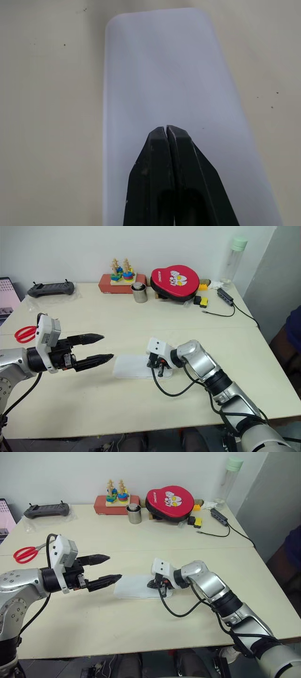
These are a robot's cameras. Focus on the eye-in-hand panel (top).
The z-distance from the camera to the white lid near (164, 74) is 5 inches.
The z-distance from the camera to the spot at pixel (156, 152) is 3 inches.
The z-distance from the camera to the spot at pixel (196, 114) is 4 inches.
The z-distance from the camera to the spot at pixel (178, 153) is 3 inches.
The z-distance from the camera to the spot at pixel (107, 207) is 3 inches.
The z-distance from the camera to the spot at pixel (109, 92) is 5 inches.
